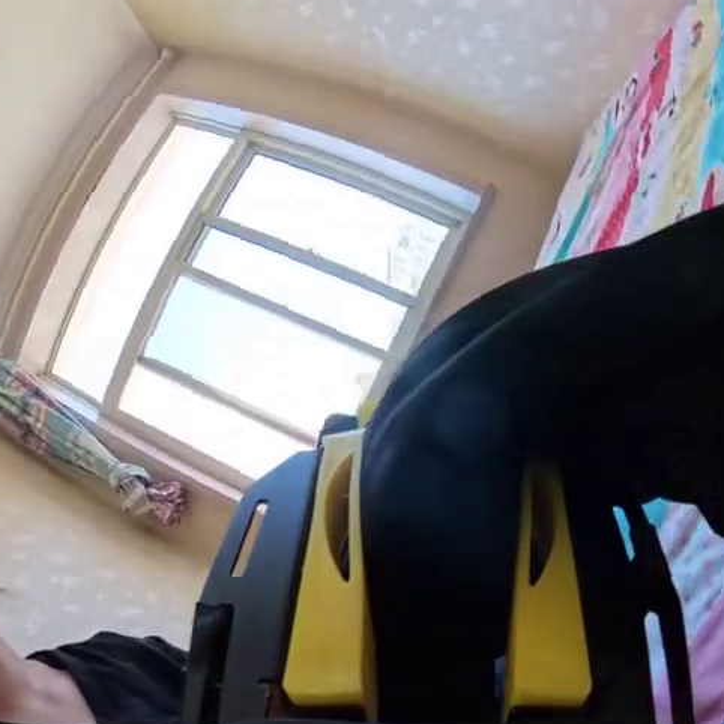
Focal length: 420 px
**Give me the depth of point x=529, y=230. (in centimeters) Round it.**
168

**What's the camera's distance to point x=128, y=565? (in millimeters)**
1331

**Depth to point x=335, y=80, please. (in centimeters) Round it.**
184

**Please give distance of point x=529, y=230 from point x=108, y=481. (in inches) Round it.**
81

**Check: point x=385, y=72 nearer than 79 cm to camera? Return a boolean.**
false

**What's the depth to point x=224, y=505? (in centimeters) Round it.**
167

